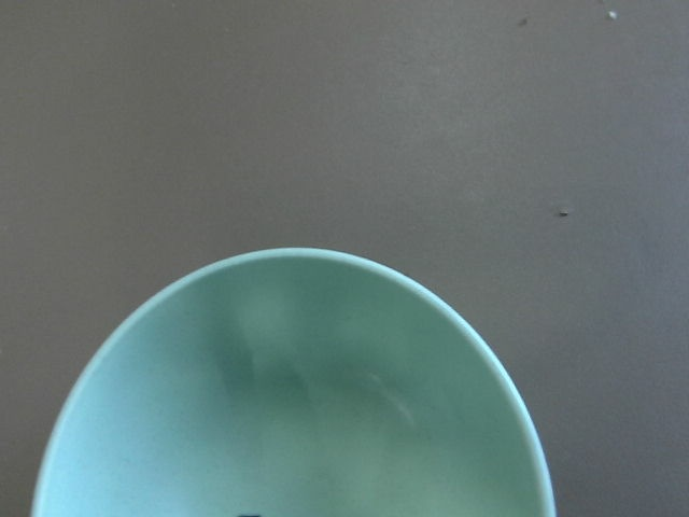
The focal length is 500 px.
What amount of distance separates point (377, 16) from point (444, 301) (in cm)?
14.4

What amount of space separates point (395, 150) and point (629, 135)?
92 millimetres

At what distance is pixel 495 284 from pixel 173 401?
0.398 ft

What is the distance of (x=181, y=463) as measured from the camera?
0.556 feet

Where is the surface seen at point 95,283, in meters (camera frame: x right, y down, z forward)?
(-0.111, 0.012, 0.220)

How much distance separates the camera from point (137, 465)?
0.160 m

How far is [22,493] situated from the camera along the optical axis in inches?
7.65

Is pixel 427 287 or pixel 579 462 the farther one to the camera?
pixel 427 287

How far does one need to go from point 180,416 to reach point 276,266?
63 millimetres

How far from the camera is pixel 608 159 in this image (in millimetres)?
194

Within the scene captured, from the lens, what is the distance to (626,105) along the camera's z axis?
0.658 feet

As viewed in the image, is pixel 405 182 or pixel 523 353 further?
pixel 405 182

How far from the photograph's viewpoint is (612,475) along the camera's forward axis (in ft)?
0.522

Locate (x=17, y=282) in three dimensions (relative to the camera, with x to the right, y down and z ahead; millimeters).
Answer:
(-151, 12, 228)

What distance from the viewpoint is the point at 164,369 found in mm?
161

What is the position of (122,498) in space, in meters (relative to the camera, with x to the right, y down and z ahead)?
(-0.070, 0.076, 0.156)

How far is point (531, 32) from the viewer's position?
220 millimetres

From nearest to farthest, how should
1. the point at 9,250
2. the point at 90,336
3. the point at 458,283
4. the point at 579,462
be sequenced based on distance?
the point at 579,462 < the point at 458,283 < the point at 90,336 < the point at 9,250

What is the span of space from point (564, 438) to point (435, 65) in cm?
16.1

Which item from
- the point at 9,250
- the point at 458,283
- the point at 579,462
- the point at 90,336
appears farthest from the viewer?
the point at 9,250

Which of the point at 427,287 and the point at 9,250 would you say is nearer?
the point at 427,287

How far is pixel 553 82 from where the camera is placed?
0.210m

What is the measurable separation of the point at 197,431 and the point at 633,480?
14.4cm
